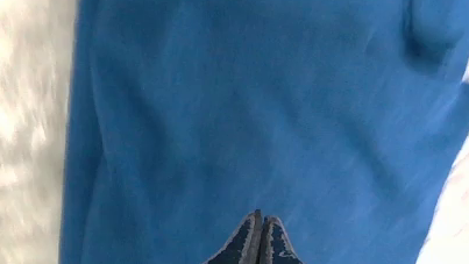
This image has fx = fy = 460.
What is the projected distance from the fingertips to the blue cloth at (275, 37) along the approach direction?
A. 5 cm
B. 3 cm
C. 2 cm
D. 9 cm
D
